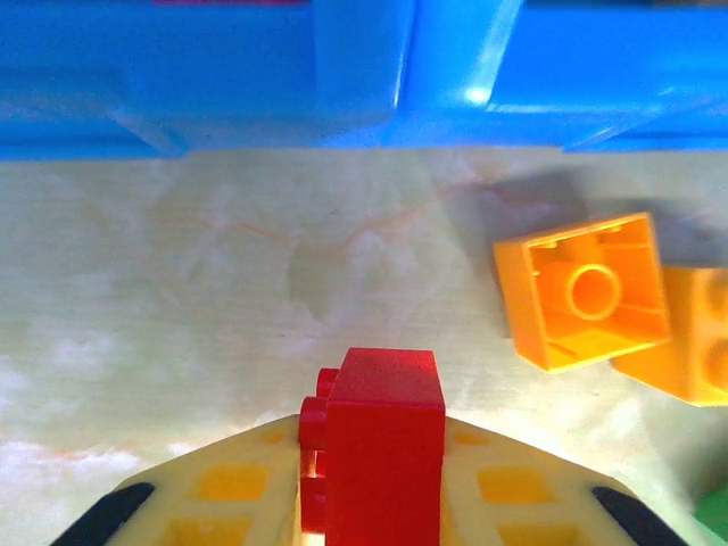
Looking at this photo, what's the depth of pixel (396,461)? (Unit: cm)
about 7.3 cm
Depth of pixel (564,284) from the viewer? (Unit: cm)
about 10.5 cm
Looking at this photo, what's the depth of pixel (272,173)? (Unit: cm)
about 11.8 cm
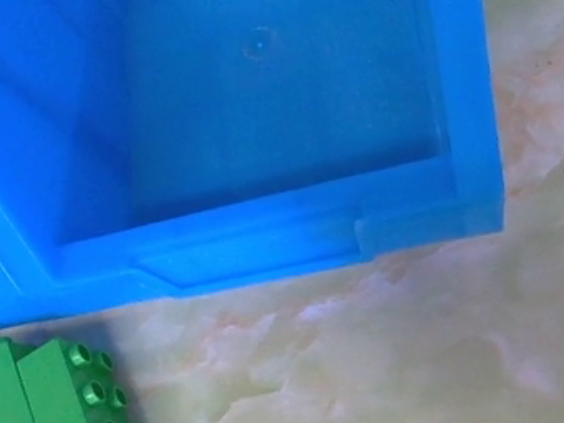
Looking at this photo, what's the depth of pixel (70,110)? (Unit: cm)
about 25.2 cm
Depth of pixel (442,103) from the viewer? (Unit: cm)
about 17.2 cm
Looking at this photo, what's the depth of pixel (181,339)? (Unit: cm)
about 24.8 cm
